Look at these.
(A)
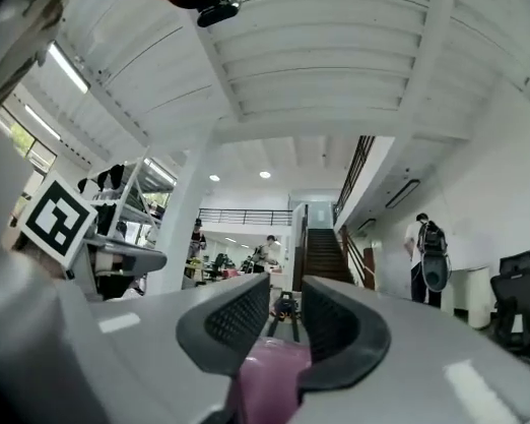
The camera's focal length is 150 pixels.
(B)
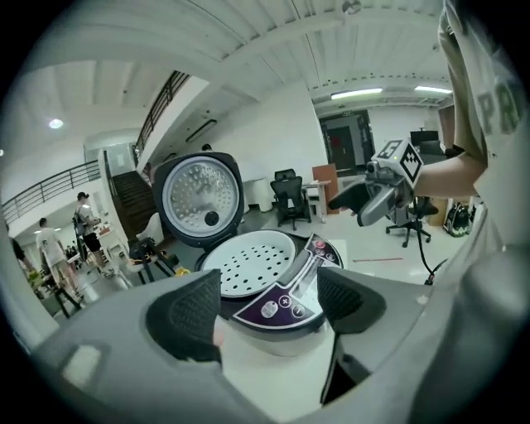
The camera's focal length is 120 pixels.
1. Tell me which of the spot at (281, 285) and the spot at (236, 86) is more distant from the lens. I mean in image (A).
the spot at (281, 285)
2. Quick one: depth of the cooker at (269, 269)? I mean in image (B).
roughly 0.29 m
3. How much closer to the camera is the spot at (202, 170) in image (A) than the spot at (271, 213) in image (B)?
0.96 m
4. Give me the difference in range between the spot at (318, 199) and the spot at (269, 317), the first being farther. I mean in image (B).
roughly 2.06 m
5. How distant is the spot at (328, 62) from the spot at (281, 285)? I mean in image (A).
roughly 3.65 m
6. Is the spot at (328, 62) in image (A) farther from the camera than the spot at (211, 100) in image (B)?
no
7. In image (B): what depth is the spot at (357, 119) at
roughly 3.38 m
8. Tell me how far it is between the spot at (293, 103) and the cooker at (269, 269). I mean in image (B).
roughly 2.89 m
